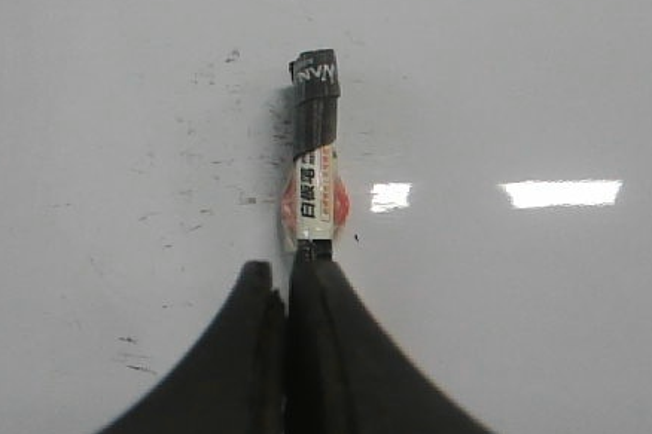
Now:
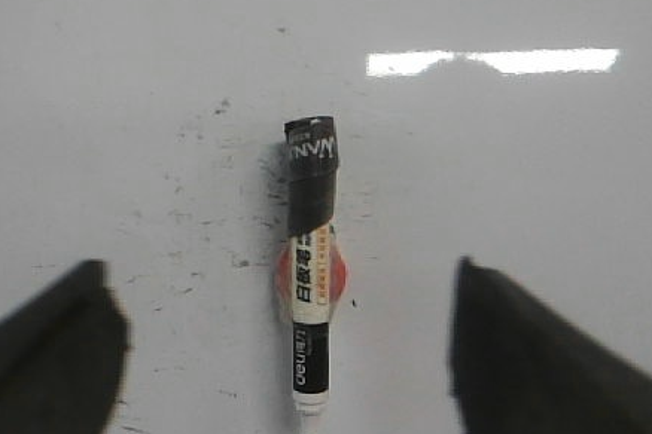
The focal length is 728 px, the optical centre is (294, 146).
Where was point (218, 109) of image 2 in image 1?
[228, 58]
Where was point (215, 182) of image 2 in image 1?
[225, 123]
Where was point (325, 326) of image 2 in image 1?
[329, 243]
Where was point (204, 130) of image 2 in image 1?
[216, 76]
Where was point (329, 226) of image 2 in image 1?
[332, 149]
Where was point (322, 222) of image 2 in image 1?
[325, 142]
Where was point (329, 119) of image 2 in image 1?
[330, 51]
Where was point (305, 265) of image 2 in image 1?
[309, 182]
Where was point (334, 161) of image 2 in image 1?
[335, 87]
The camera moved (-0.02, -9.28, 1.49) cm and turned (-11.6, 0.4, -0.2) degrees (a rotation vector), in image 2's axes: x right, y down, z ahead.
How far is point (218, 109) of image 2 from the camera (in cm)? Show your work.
Same point in image 1: (228, 58)
Lens distortion: small
Corrected for the turn = (228, 58) rotated by (11.6, -0.4, 0.2) degrees = (220, -98)
Shift in y = -98 − 109 = -207 px
Pixels from centre = -98 − 146 = -244 px
Depth = (focal length × move down − pixels from centre × move ahead) / shift = (728 × (-9.28) − (-244) × 1.49) / (-207) = (-6755.84 − (-363.56)) / (-207) = -6392.28 / (-207) = 30.9 cm
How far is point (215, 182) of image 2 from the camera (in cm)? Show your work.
Same point in image 1: (225, 123)
Lens distortion: small
Corrected for the turn = (225, 123) rotated by (11.6, -0.4, 0.2) degrees = (218, -28)
Shift in y = -28 − 182 = -210 px
Pixels from centre = -28 − 146 = -174 px
Depth = (focal length × move down − pixels from centre × move ahead) / shift = (728 × (-9.28) − (-174) × 1.49) / (-210) = (-6755.84 − (-259.26)) / (-210) = -6496.58 / (-210) = 30.9 cm
